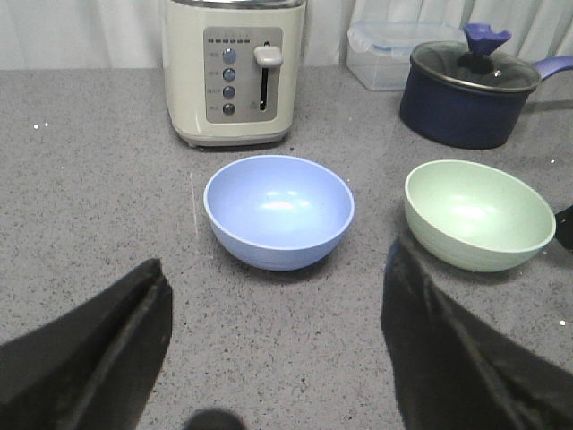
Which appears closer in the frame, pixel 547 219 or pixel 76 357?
pixel 76 357

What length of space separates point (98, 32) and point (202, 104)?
295 millimetres

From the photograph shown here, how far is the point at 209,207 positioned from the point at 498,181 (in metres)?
0.290

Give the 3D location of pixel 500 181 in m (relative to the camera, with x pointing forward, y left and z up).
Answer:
(0.450, -0.216, 0.016)

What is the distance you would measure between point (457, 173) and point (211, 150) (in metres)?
0.283

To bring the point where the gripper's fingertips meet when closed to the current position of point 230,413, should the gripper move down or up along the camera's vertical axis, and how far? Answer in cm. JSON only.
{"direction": "down", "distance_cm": 11.1}

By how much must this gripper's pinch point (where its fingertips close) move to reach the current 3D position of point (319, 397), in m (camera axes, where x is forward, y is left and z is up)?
(0.193, -0.023, -0.107)

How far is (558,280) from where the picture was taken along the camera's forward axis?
0.416 meters

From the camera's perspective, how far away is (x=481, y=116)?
1.833 ft

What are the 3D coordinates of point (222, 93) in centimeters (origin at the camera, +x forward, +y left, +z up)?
(48.5, 7.1, 11.3)

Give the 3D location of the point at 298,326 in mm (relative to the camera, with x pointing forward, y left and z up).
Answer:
(354, -9, -104)

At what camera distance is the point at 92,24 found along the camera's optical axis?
65.6cm

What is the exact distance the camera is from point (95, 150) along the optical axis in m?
0.518

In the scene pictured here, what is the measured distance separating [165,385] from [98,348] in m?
0.263

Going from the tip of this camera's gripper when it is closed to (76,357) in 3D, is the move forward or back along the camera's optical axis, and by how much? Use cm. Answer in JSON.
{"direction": "back", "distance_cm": 5.1}

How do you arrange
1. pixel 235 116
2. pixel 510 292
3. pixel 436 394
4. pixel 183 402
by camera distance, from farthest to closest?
pixel 235 116 → pixel 510 292 → pixel 183 402 → pixel 436 394

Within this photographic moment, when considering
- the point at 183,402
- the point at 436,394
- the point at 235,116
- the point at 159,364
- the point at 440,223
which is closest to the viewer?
the point at 436,394

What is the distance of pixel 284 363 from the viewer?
32.8cm

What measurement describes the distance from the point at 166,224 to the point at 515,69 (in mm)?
487

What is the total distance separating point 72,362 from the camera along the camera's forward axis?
0.064 meters

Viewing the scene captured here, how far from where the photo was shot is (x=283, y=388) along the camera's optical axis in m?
0.313

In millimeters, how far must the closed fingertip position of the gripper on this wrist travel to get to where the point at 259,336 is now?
240

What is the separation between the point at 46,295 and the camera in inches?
14.02

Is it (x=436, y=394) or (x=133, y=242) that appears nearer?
(x=436, y=394)

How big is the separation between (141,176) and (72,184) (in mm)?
70

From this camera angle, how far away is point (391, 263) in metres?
0.119

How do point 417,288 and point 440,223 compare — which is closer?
point 417,288
